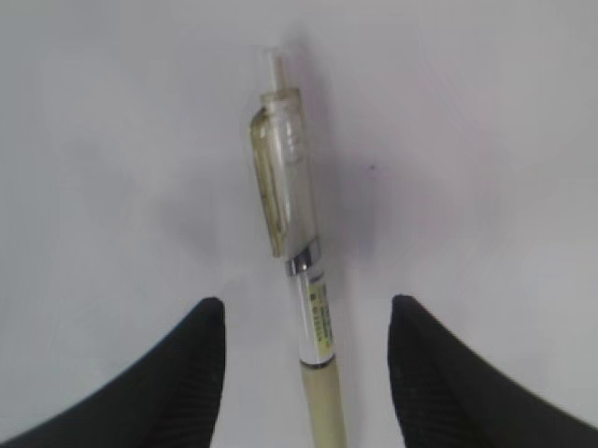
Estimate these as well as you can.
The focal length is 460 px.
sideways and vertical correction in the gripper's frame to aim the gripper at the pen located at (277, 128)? 0.8 cm left and 4.9 cm up
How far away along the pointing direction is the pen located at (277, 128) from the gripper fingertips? 2.2 cm
